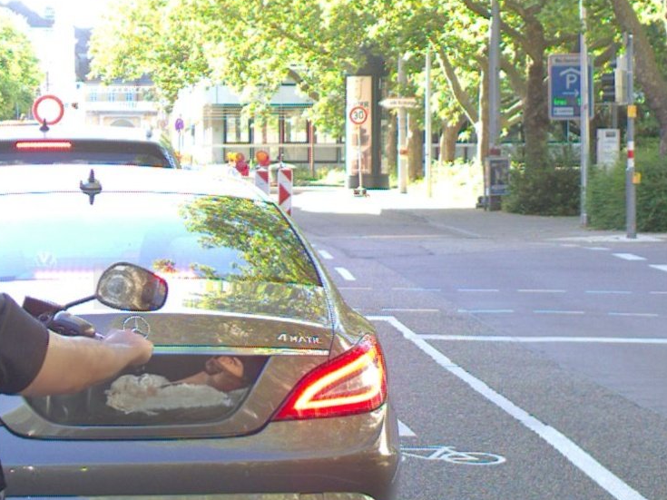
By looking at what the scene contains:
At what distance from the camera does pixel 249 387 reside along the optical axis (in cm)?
909

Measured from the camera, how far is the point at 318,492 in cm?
919

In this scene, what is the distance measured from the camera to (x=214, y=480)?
9.09 metres

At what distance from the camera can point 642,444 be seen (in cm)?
1621

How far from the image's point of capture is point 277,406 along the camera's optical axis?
9.22 m

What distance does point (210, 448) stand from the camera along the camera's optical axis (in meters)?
9.17

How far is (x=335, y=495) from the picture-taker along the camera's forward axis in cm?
918

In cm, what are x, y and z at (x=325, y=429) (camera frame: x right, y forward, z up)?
(-3, 939, -54)

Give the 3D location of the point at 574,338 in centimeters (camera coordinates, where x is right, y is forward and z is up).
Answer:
(193, 2502, -71)

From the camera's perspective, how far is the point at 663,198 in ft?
183

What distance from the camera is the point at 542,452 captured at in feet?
51.2
